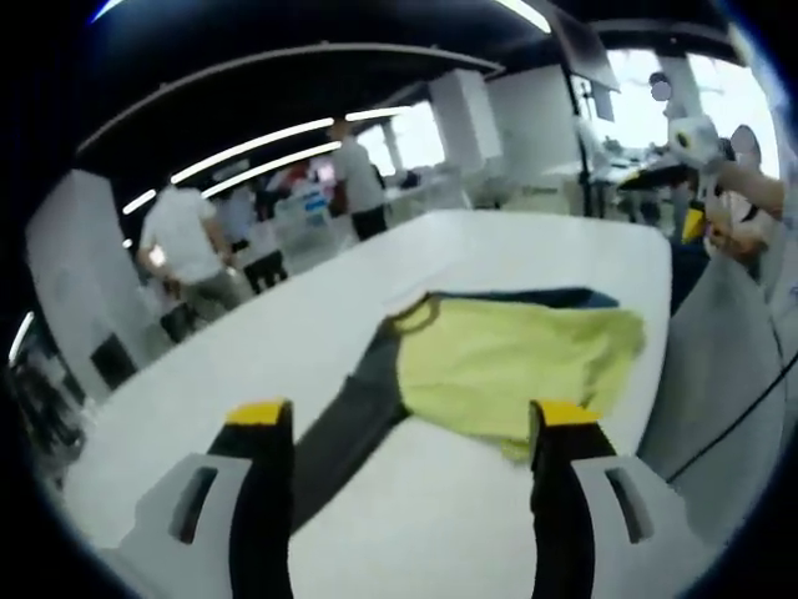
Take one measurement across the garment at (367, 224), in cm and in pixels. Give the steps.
True size ≈ 27.1 cm
Opposite edges: (354, 228), (384, 220)
Size in pixels = √((384 - 354)² + (228 - 220)²) = 31 px
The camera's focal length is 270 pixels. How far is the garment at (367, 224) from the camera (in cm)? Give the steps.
Depth = focal length · true size / size in pixels = 270 · 27.1 / 31 = 236.0 cm
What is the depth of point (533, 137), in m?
3.857
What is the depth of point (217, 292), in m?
1.559
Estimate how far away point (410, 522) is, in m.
0.198
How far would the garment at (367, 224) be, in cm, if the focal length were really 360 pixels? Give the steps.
Depth = focal length · true size / size in pixels = 360 · 27.1 / 31 = 314.7 cm
